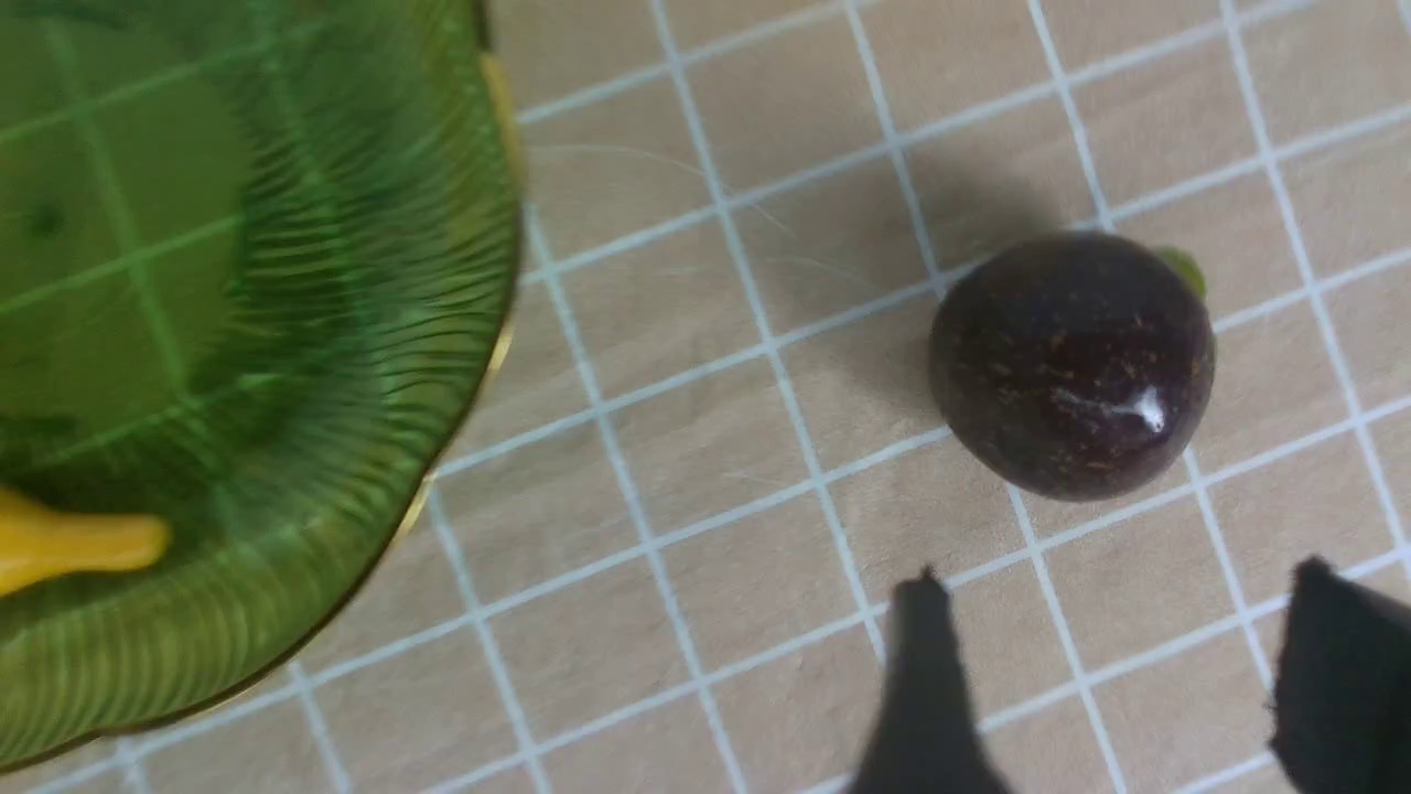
The green plate — depth, in m? A rough figure will do. Answer in a sentence.
Answer:
In camera coordinates, the green plate has a depth of 0.27 m.
how wide the dark round fruit is, in m? A rough figure will do. Tell me briefly.
Answer:
In reality, the dark round fruit is 0.07 m wide.
How far are the green plate @ [365, 276] and the dark round fruit @ [1073, 365] from each other, in m? A rough figure will do. Answer in a sentence.
Answer:
The Euclidean distance from the green plate to the dark round fruit measures 0.18 m.
